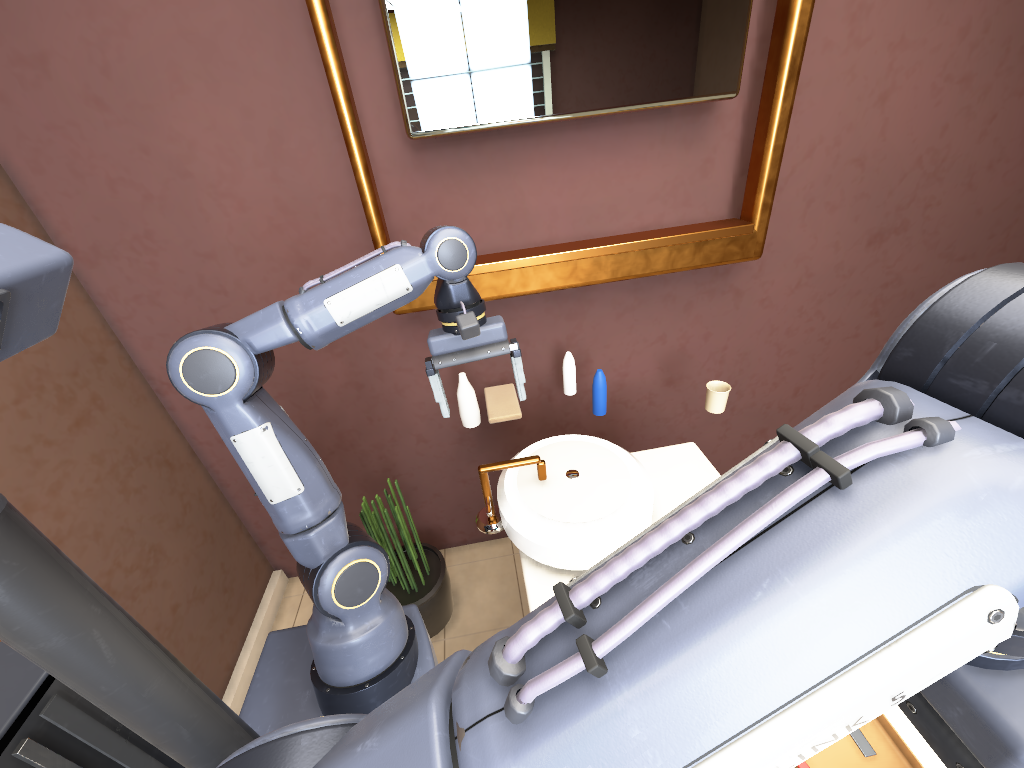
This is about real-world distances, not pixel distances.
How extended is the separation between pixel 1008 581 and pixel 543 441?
3.249 feet

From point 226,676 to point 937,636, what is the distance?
205.8 centimetres

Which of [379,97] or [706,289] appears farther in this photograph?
[706,289]

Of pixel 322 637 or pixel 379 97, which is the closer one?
pixel 322 637

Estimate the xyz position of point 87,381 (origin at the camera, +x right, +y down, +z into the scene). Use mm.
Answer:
(-1188, -7, 1159)

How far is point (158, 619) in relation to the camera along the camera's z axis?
125.9cm

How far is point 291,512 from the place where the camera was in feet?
1.782

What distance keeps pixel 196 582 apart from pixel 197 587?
0.70 inches

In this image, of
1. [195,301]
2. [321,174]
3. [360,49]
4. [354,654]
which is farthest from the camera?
[195,301]

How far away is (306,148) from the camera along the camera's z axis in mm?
1097

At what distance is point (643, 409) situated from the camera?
1.708 metres

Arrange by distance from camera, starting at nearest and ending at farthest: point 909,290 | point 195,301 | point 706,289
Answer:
point 195,301 → point 706,289 → point 909,290

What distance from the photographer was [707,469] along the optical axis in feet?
3.511

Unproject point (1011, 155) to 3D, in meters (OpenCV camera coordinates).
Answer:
(1.648, -0.754, 1.366)

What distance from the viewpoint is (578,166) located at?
120.7cm

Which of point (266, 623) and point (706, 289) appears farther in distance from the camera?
point (266, 623)

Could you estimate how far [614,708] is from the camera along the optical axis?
4.41 inches

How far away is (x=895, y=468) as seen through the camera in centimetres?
10.9

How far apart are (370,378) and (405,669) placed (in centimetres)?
101.4

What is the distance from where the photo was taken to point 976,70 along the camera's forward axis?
122.0 cm

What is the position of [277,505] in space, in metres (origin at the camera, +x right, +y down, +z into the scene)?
(-0.304, 0.157, 0.537)

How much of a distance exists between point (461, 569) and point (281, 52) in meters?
1.889

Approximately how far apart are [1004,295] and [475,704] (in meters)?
0.201
